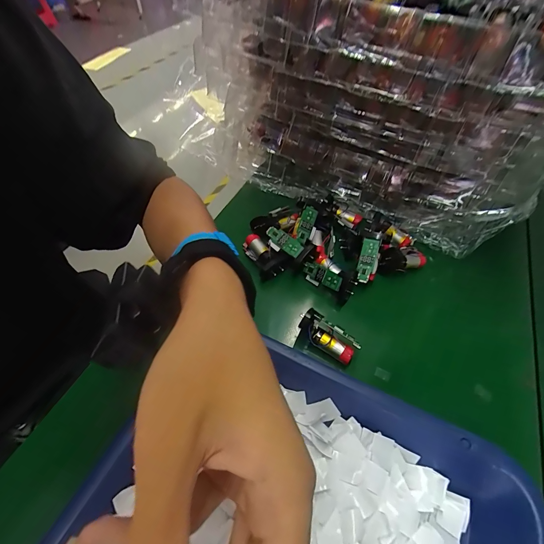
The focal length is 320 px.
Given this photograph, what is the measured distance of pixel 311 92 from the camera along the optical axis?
27.5cm

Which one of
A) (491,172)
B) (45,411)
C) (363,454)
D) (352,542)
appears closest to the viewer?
(352,542)

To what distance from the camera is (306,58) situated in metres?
0.259

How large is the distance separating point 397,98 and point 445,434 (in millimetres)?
239

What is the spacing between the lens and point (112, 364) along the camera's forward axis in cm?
17.7

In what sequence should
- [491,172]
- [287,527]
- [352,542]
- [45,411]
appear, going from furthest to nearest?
[45,411]
[491,172]
[352,542]
[287,527]

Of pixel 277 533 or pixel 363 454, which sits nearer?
pixel 277 533

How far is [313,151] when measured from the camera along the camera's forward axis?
347 millimetres

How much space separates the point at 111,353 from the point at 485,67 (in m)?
0.291

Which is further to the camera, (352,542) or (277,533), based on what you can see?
(352,542)

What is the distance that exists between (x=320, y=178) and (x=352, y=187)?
0.038 metres

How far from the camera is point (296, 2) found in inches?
9.17

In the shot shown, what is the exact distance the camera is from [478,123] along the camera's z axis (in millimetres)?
243

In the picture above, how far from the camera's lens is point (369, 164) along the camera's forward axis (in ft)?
1.076

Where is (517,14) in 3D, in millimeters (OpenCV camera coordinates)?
(156, -163, 202)

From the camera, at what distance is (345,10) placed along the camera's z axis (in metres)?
0.201

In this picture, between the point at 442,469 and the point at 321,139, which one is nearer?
the point at 442,469

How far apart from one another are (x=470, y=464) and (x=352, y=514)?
0.268 ft

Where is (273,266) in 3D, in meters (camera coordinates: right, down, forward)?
(0.002, -0.006, 0.317)

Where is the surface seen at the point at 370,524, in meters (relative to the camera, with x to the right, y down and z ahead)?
(0.059, 0.152, 0.191)

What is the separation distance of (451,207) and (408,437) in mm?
223

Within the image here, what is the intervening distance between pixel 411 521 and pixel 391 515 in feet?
0.039

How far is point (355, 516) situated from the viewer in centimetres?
19.3
